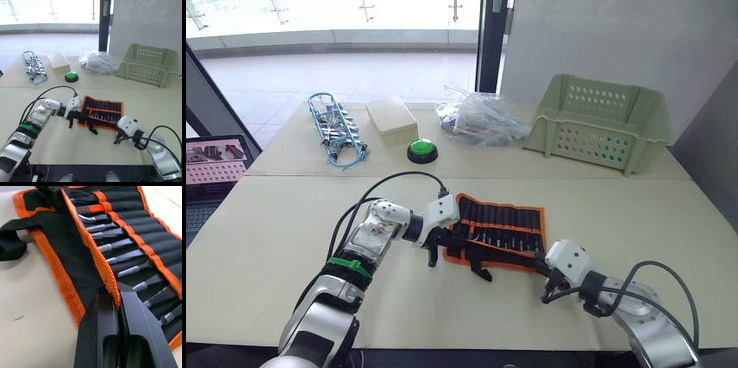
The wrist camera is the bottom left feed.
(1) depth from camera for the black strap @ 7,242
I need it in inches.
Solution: 4.8 in
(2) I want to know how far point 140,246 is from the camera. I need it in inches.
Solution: 6.3 in
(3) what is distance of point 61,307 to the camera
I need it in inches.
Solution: 4.3 in
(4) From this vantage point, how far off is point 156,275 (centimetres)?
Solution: 14.5 cm
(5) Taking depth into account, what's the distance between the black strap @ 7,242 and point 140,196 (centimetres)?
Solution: 18.4 cm
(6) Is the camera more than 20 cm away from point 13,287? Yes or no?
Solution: no
